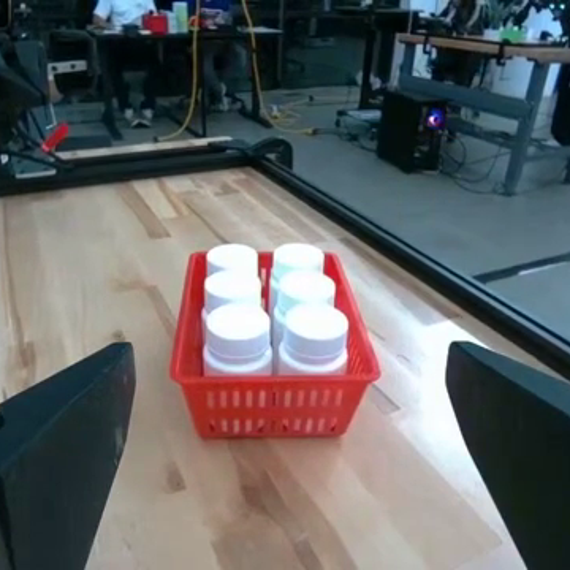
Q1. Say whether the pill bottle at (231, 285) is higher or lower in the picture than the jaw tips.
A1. higher

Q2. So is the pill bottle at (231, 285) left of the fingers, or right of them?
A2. left

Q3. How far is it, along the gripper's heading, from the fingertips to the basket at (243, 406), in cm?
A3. approx. 15.2 cm

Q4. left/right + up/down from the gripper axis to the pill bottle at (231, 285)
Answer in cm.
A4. left 2.6 cm and down 6.0 cm

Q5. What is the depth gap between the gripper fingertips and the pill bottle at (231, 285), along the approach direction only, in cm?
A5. approx. 20.5 cm

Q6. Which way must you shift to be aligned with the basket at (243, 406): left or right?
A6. left

